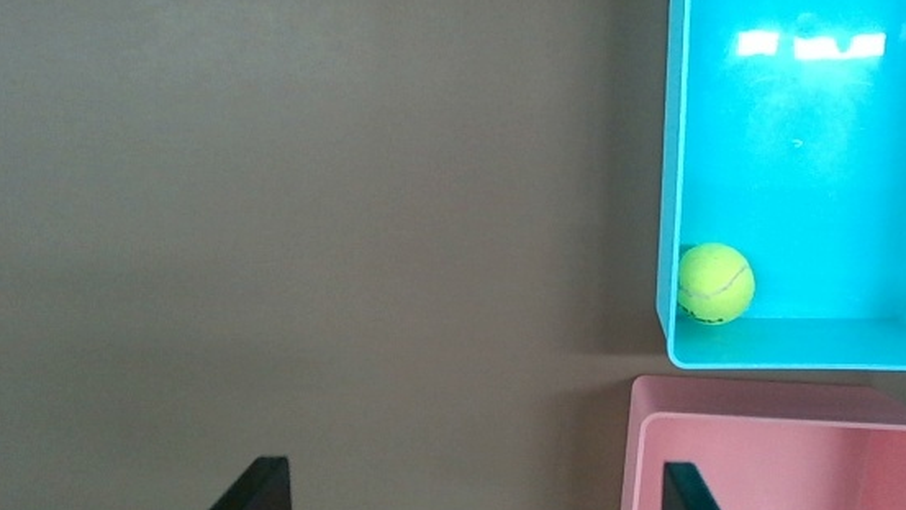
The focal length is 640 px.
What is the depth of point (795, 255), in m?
0.550
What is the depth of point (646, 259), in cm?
55.1
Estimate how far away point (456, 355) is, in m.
0.569
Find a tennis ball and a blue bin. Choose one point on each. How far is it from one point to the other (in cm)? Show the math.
Tennis ball: at (718, 284), depth ≈ 50.0 cm
Blue bin: at (856, 38), depth ≈ 51.7 cm
Offset in the image plane ≈ 23.3 cm
Depth offset = 51.7 − 50.0 = 1.7 cm
Distance = √(offset in the image plane² + depth offset²) = √(23.3² + 1.7²) = 23.4 cm
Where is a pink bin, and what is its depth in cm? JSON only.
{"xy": [831, 471], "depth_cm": 57.8}
